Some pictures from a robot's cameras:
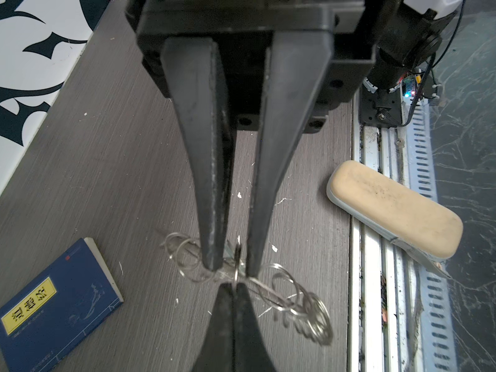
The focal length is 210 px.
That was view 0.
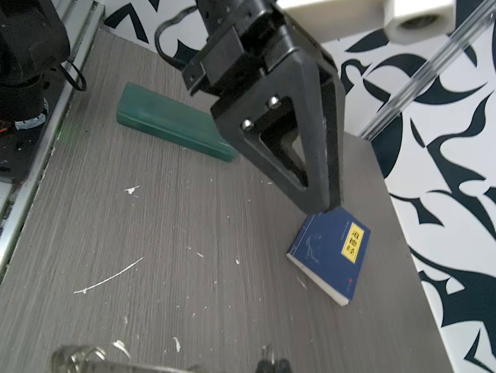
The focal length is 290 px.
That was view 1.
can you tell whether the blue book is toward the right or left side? right
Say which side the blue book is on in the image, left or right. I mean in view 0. left
